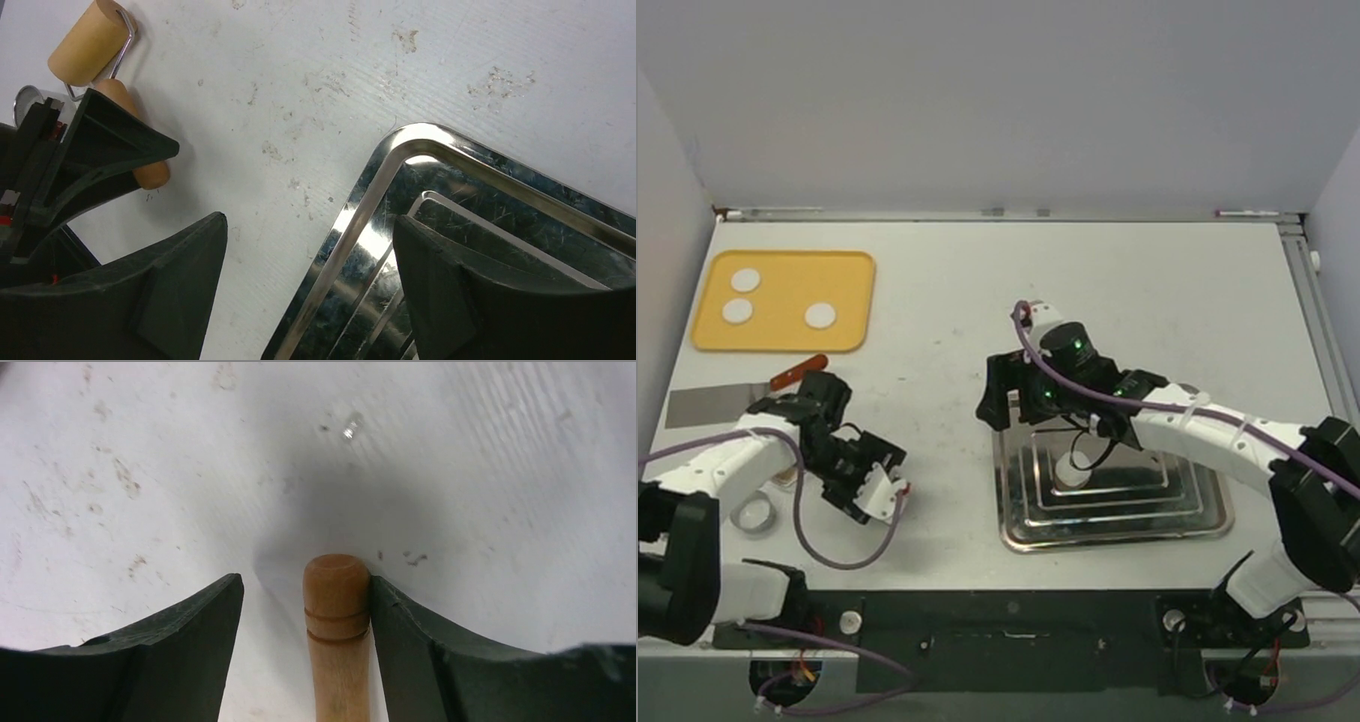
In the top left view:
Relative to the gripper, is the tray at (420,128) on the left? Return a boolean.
False

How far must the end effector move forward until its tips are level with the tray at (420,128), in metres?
Approximately 0.086 m.

